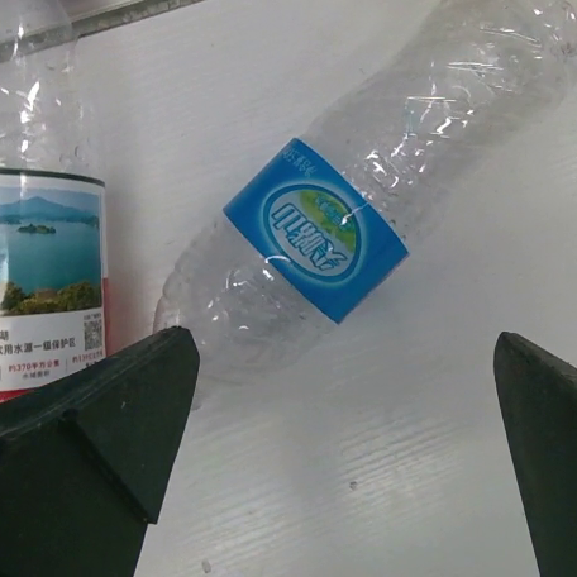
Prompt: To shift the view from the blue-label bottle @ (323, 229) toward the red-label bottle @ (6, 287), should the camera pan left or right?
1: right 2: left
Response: 2

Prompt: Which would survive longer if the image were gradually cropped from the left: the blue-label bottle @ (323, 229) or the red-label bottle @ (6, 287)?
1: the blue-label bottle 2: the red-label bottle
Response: 1

